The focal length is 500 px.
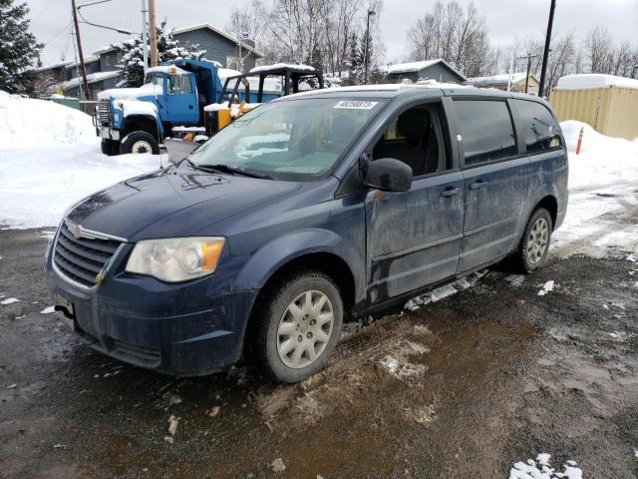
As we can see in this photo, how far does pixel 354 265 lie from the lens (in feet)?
10.4

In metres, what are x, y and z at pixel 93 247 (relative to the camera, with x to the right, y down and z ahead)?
(-1.25, 0.05, 2.78)

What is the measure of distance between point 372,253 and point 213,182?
113cm

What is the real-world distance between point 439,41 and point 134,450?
7765 cm

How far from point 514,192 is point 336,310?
2.29 meters

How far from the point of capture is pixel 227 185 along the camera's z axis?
3.14m

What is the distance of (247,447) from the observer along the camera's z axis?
2516mm

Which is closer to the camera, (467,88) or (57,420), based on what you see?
(57,420)

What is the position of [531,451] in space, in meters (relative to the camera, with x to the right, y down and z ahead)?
(1.07, 1.07, 2.53)

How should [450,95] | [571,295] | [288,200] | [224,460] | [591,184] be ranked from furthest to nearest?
[591,184], [571,295], [450,95], [288,200], [224,460]

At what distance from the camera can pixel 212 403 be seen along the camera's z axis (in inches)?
113

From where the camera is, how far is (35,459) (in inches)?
94.0

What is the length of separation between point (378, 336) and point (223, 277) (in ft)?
5.24

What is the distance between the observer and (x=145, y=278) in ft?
8.28

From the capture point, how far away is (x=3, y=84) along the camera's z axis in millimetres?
25672

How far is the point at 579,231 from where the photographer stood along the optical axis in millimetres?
7227

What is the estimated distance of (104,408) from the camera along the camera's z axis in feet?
9.14

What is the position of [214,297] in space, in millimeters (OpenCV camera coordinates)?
(-530, 297, 2553)

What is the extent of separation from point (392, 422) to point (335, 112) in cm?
216

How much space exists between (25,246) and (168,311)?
430cm

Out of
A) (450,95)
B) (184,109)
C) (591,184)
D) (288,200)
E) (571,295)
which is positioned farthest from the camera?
(184,109)

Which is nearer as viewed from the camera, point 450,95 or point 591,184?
point 450,95

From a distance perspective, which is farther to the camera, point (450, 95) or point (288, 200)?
point (450, 95)
